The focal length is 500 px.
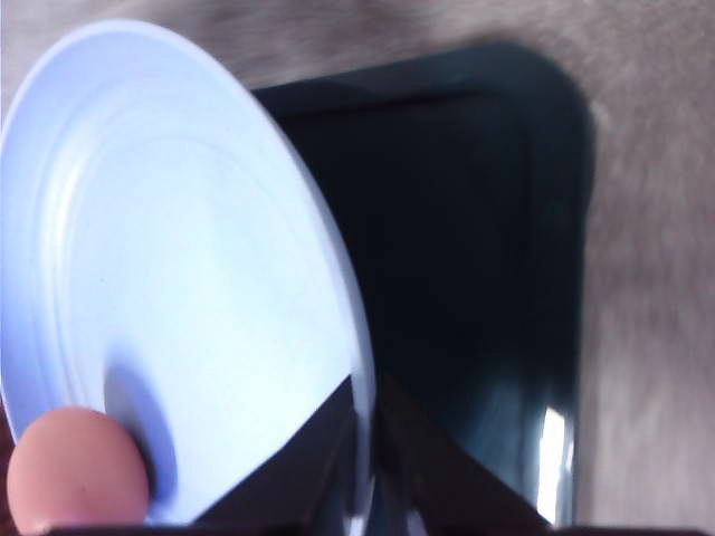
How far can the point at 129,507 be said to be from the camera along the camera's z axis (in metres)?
0.186

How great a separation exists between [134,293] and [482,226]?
133mm

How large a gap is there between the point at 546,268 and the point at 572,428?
3.8cm

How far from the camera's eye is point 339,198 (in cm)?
14.7

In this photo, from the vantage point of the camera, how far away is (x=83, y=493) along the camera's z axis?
0.580ft

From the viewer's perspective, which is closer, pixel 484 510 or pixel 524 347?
pixel 484 510

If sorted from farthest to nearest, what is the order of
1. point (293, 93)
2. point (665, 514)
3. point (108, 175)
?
point (108, 175)
point (293, 93)
point (665, 514)

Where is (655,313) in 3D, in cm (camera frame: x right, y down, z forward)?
(6.3, 1.0, 11.1)

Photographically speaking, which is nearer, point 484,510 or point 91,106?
point 484,510

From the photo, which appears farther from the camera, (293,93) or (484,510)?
(293,93)

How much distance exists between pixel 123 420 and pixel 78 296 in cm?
5.5

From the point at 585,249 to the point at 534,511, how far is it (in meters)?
0.067

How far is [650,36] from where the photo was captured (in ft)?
0.343

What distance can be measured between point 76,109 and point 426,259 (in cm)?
13.1

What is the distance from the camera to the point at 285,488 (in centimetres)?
7.3

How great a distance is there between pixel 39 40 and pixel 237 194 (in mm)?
171

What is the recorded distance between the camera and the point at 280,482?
0.245 feet

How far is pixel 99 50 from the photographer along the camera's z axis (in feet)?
0.487

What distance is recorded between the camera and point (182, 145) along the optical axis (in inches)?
6.01

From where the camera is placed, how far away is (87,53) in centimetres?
15.1

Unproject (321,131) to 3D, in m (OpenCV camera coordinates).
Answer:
(-0.013, -0.040, 0.147)

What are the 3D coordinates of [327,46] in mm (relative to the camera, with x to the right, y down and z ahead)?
(-11, -63, 145)

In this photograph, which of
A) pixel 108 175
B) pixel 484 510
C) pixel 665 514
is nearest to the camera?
pixel 484 510
